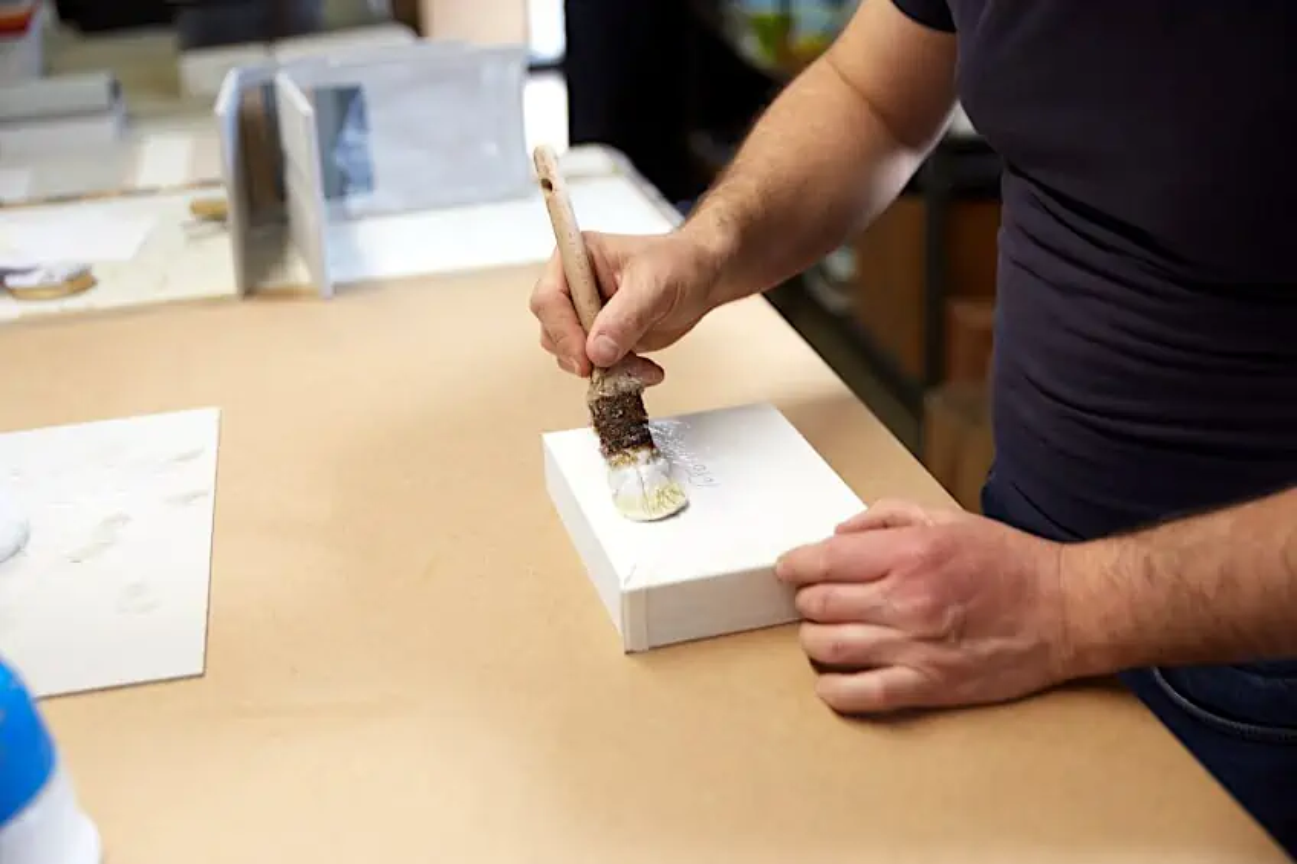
Which is the far one, the surface at (1199, 621) or the surface at (1010, 118)? Tell me briefly.
The farther one is the surface at (1010, 118).
the depth at the paintbrush at (617, 383)? Tell me briefly.
The paintbrush at (617, 383) sits about 119.8 cm away.
I'm checking: the cardboard box at (708, 535) further than 300 cm from the camera?
No
